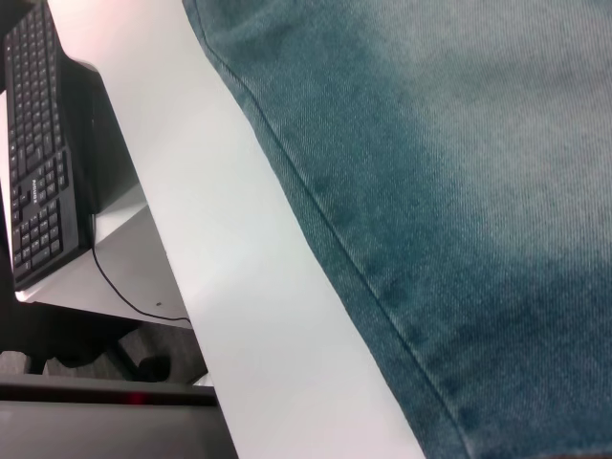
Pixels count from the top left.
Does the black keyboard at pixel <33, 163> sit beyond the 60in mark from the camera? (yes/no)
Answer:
No.
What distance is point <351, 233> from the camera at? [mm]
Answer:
256mm.
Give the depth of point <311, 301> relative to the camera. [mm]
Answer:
266mm.
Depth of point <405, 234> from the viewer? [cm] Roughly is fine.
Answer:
24cm.
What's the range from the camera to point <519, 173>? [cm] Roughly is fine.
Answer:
22cm.
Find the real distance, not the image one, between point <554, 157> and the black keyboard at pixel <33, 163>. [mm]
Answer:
744mm.
